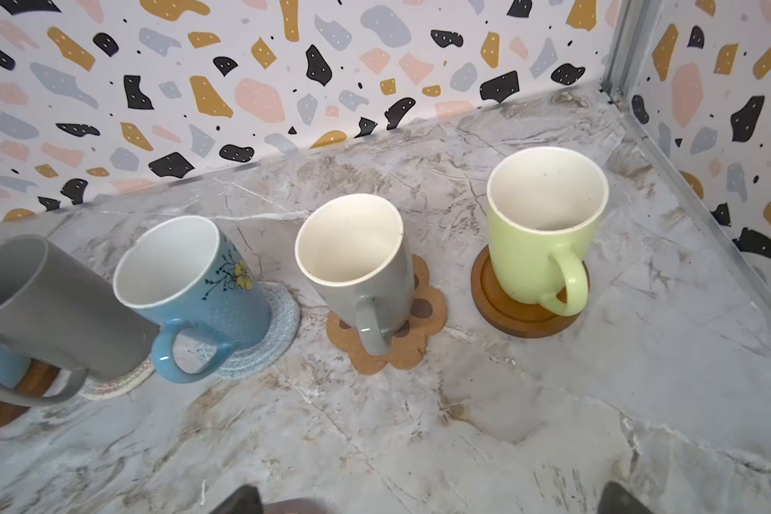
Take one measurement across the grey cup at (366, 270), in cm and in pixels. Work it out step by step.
Real span ≈ 6.9 cm
Edges: (325, 301), (405, 242)
Span in the image = √((405 − 325)² + (301 − 242)²) = 99 px
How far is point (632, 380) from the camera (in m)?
0.28
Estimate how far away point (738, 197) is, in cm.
37.1
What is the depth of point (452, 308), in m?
0.34
